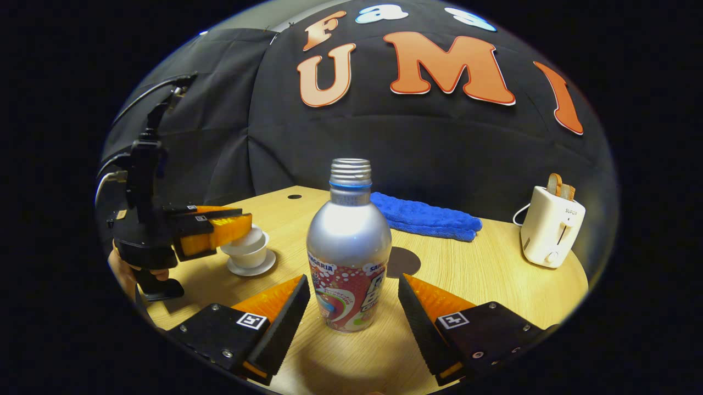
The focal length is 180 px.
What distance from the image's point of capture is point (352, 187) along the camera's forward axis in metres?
0.096

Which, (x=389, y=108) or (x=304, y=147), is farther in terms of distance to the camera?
(x=304, y=147)

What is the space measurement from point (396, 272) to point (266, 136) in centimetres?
77.4

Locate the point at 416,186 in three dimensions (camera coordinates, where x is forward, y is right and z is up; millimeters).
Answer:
(487, 184, 52)

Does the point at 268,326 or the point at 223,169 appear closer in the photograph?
the point at 268,326

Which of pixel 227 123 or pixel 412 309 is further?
pixel 227 123

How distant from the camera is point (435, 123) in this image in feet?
1.241

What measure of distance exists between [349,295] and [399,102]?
500mm

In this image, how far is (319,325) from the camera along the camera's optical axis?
15.5 cm

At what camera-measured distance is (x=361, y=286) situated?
0.353ft

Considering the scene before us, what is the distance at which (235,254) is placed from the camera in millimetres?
199

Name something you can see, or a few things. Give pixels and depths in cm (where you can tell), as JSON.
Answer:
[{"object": "white toaster", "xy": [551, 233]}, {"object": "white teacup", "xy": [251, 255], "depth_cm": 21.5}, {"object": "silver water bottle", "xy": [349, 247]}]

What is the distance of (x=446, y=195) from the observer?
1.479ft

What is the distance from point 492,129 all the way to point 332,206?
46.1cm

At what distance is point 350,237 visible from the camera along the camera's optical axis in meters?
0.097

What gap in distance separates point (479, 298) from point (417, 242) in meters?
0.183

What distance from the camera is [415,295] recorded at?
0.105 meters

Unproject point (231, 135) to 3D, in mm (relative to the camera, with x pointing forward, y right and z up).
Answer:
(666, -597, 375)
